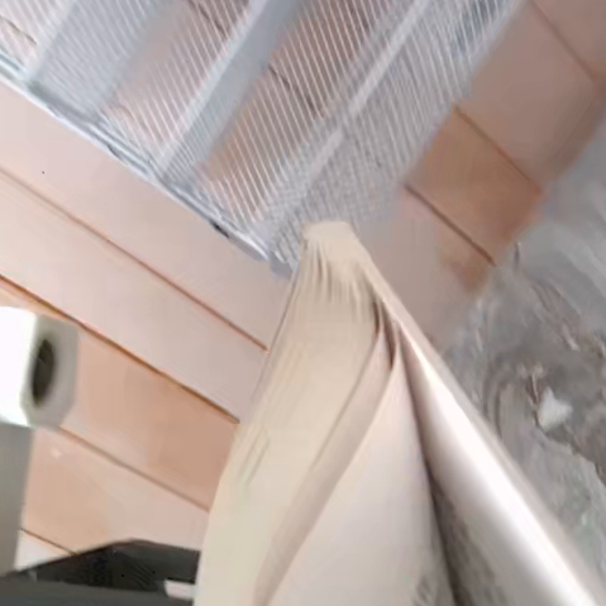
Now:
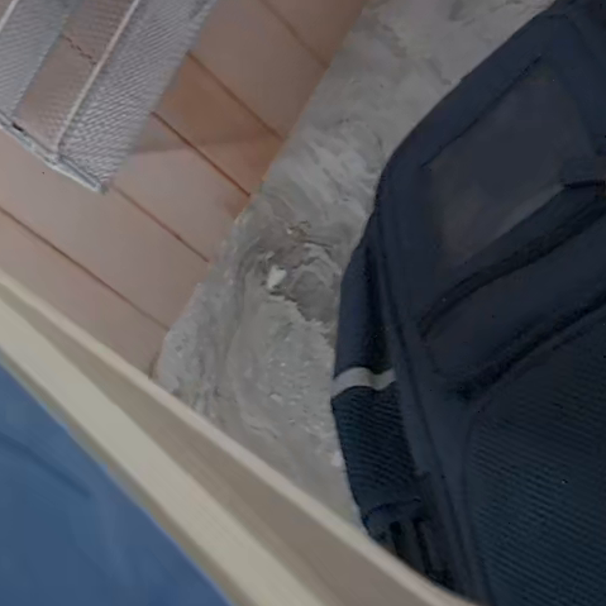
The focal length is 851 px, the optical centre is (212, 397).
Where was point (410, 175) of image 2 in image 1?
out of view
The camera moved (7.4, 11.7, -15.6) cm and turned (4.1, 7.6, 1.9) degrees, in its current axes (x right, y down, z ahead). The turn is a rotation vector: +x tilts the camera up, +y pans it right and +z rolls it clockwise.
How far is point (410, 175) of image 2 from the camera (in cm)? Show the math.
Match in image 1: out of view, so can't triangulate
Estimated depth: about 43.6 cm
